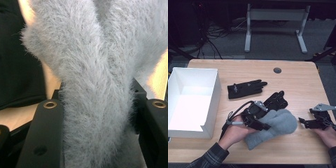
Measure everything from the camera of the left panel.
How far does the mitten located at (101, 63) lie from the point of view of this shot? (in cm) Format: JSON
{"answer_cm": 7.8}
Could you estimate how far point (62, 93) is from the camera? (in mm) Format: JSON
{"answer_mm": 84}
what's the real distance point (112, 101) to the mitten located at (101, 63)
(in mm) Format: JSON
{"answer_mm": 20}
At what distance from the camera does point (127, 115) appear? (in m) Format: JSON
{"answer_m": 0.080}
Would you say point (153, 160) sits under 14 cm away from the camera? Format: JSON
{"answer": true}
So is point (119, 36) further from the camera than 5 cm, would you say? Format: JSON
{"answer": true}
